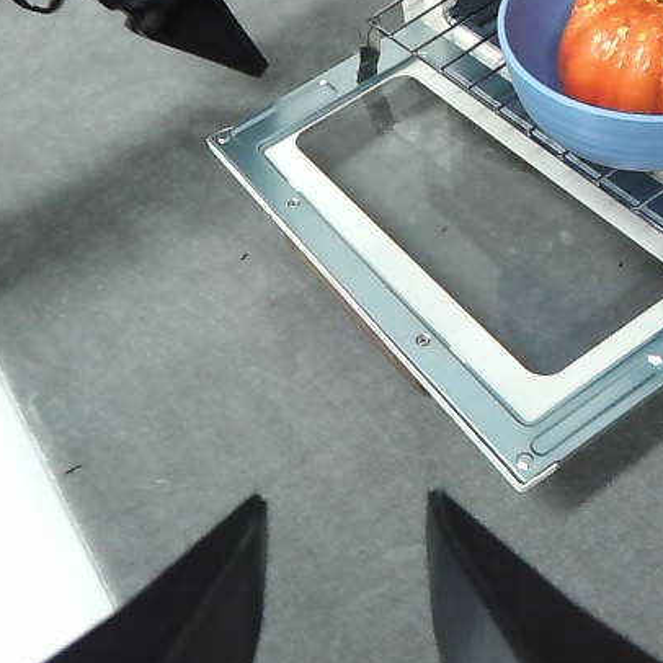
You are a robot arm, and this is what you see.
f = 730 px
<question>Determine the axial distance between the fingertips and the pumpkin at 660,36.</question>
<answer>21.1 cm</answer>
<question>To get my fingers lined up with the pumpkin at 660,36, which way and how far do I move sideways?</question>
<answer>Right 12.5 cm</answer>
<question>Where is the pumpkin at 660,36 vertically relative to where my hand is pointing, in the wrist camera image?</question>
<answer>Up 7.8 cm</answer>
